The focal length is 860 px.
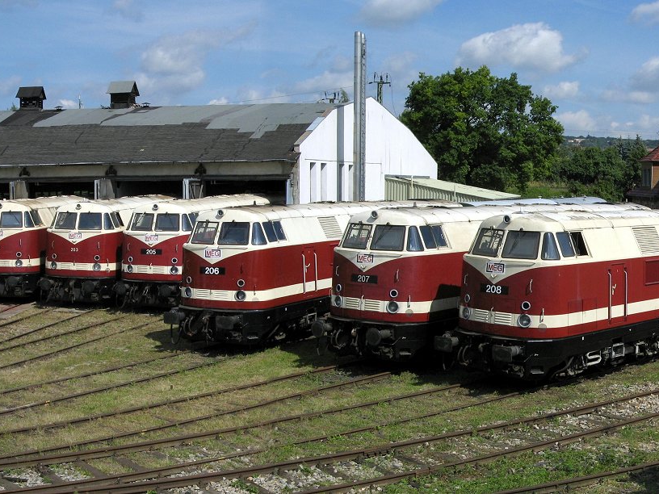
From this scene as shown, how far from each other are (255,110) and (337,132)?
187 inches

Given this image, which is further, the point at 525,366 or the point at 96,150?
the point at 96,150

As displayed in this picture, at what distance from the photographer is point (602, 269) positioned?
14.9 meters

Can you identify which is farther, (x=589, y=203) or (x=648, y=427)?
(x=589, y=203)

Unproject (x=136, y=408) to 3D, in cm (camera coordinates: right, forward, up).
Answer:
(-310, 1399, -260)

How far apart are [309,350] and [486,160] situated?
41.5 meters

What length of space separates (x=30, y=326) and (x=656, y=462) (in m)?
16.5

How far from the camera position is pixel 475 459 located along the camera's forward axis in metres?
11.0

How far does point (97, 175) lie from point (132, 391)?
21796mm

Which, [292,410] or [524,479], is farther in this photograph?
[292,410]

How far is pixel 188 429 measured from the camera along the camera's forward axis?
12914mm

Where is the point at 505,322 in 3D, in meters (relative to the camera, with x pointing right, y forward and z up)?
(2.95, 14.38, -1.27)

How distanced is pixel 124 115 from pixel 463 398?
30849 millimetres

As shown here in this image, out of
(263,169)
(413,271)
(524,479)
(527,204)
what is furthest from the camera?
(263,169)

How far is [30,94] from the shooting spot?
1840 inches

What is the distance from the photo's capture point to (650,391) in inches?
579

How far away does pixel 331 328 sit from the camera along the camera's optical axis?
54.0 feet

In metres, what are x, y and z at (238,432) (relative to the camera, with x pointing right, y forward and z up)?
(-1.32, 12.61, -2.70)

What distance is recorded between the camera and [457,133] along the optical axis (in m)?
56.8

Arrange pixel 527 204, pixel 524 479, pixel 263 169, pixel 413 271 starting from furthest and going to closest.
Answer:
pixel 263 169 → pixel 527 204 → pixel 413 271 → pixel 524 479

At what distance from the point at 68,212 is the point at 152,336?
5.78m

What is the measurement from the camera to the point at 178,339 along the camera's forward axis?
1906 cm

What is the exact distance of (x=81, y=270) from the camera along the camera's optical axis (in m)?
23.9
